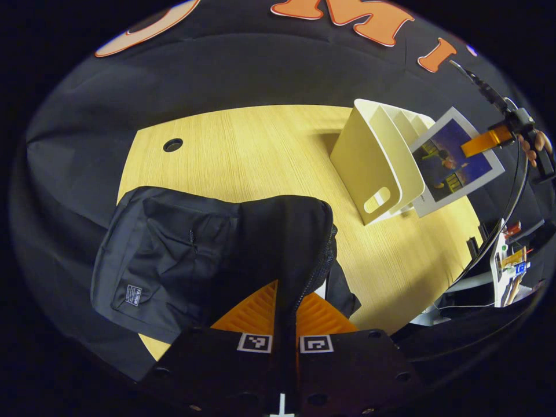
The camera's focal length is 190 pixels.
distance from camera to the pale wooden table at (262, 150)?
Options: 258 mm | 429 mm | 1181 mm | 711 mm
429 mm
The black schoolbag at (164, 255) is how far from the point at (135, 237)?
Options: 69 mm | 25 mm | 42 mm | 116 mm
69 mm
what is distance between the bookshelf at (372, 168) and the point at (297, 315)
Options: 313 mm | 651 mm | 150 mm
313 mm
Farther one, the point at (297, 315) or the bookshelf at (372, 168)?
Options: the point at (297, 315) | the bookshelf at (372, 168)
the bookshelf at (372, 168)
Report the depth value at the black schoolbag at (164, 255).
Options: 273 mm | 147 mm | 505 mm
273 mm
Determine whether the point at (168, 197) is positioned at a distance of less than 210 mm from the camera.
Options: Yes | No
No
